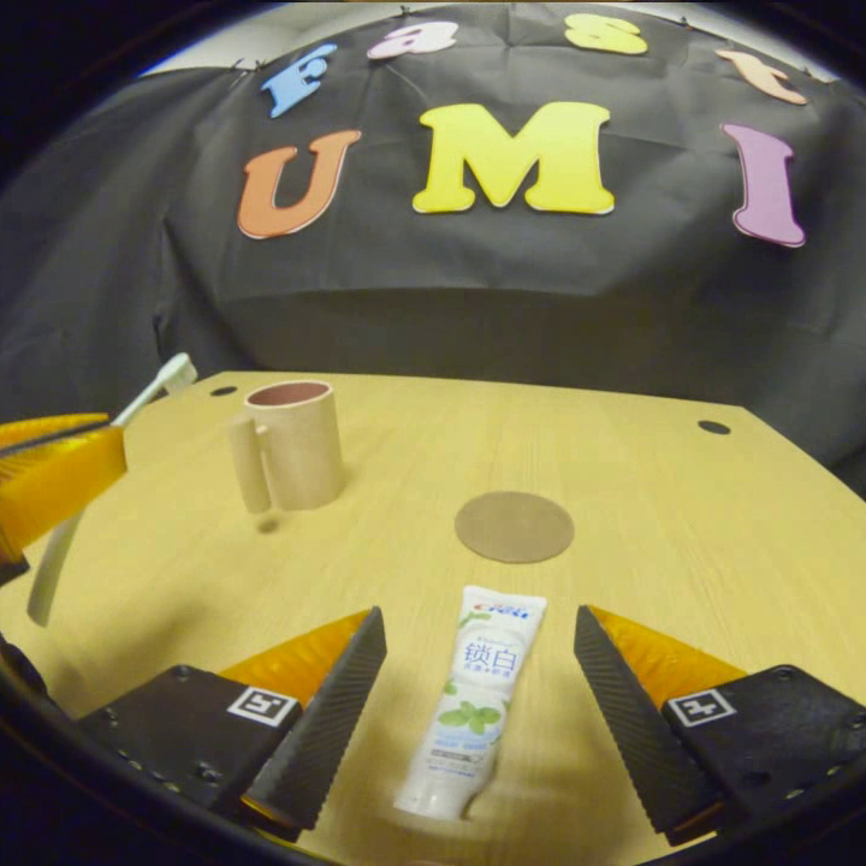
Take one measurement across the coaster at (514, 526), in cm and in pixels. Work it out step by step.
True size ≈ 9.2 cm
Opposite edges: (455, 527), (574, 527)
Size in the image = 574 - 455 = 119 px
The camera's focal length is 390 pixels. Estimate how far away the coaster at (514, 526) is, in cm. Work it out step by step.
Distance from the camera = focal length · true size / size in the image = 390 · 9.2 / 119 = 30.2 cm
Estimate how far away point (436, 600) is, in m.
0.217
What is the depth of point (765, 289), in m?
0.479
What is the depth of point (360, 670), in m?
0.104
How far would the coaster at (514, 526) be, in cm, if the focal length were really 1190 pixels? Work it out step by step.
Distance from the camera = focal length · true size / size in the image = 1190 · 9.2 / 119 = 92.0 cm
